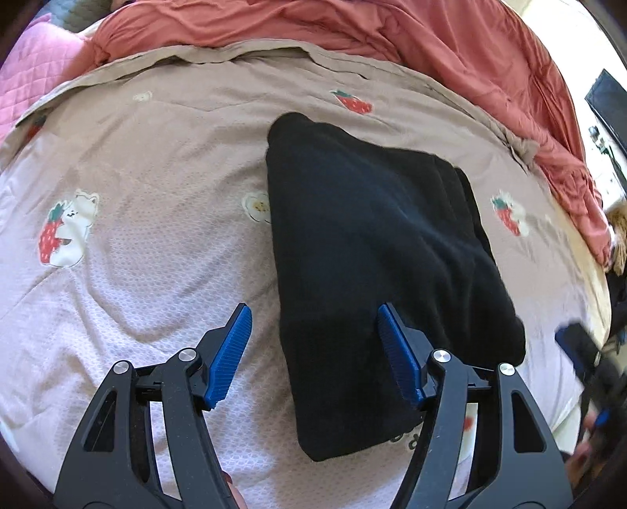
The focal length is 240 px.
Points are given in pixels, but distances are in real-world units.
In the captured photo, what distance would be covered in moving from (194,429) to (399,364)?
74 millimetres

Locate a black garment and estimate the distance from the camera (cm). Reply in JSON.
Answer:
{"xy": [376, 242], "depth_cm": 13.6}

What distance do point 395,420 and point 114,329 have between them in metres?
0.193

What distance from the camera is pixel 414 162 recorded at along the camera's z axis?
0.615 ft

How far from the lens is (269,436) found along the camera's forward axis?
0.117 meters

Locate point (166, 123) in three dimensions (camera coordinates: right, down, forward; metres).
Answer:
(-0.171, -0.148, 0.215)

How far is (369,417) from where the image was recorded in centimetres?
10.2

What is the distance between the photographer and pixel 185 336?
0.136 m

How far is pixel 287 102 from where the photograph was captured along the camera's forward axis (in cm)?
26.1

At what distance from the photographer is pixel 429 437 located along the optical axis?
0.041 m

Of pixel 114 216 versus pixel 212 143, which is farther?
pixel 212 143

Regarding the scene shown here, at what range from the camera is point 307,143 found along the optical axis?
0.172m

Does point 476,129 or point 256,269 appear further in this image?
point 476,129

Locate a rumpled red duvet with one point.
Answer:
[392, 35]

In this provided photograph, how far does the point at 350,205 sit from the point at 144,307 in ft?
0.519

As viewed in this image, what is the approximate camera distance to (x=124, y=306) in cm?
13.3

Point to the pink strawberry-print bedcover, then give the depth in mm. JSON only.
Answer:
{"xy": [136, 282], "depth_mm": 144}

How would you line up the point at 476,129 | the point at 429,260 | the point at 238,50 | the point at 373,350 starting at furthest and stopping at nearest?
the point at 476,129 > the point at 238,50 > the point at 429,260 > the point at 373,350

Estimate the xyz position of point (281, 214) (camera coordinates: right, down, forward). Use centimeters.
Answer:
(-2.0, -2.3, 15.0)

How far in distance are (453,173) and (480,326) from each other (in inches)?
5.84
